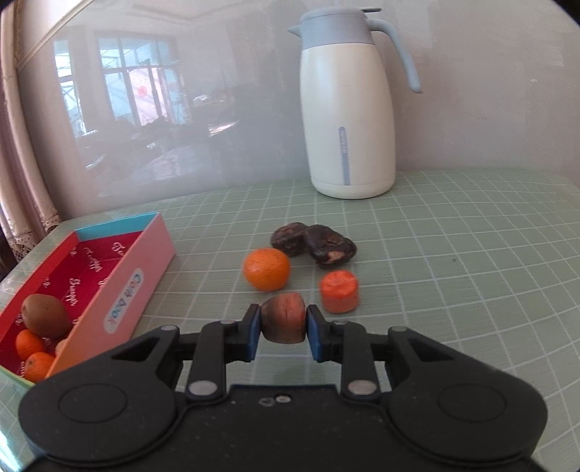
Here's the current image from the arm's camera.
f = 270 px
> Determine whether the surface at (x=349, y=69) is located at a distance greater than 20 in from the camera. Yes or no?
no
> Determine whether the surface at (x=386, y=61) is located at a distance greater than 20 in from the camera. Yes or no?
no
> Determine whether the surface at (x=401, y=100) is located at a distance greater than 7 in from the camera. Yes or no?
yes
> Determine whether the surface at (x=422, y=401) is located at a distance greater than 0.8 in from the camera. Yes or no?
yes
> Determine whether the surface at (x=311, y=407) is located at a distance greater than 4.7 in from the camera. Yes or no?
no
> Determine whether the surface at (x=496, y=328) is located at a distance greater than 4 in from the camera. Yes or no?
yes
